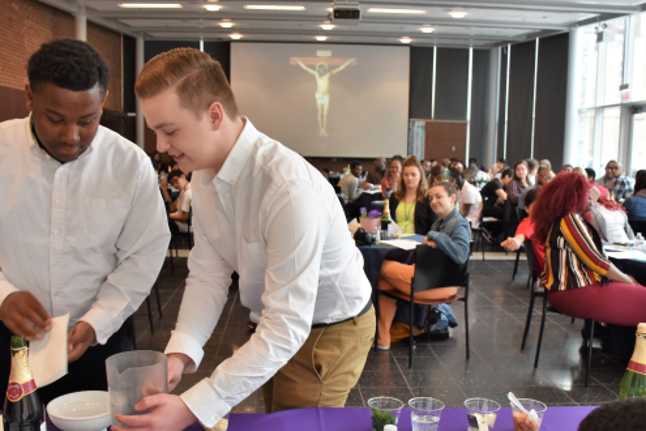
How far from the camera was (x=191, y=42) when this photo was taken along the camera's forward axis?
16.2 meters

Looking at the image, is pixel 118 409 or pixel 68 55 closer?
pixel 118 409

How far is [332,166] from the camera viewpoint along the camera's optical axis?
54.5 feet

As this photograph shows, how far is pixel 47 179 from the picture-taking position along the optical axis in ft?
5.57

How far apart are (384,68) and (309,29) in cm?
280

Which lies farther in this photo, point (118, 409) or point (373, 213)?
point (373, 213)

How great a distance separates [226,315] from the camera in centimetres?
539

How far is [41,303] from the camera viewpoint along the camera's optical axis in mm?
1617

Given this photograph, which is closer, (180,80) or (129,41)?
(180,80)

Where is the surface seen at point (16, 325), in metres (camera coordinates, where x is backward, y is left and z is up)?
(-1.52, 0.81, -0.29)

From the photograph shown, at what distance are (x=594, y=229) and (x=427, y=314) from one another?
1525mm

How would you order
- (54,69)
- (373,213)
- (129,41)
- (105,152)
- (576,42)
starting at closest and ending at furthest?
(54,69), (105,152), (373,213), (576,42), (129,41)

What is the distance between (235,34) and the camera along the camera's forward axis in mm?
15153

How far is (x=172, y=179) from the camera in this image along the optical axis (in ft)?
33.5

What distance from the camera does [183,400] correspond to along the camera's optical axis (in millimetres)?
1259

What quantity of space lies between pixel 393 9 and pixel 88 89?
37.3 feet

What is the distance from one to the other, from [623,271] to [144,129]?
14.3 metres

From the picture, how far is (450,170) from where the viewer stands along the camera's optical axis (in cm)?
1013

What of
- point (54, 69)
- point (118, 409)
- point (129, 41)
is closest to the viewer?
point (118, 409)

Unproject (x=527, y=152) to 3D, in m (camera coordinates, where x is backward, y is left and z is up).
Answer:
(-15.30, -5.39, 1.66)

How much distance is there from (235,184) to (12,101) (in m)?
10.8

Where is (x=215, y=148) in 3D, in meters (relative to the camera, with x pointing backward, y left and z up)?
(-1.39, 0.26, 0.16)

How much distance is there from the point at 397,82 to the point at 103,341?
50.7 feet
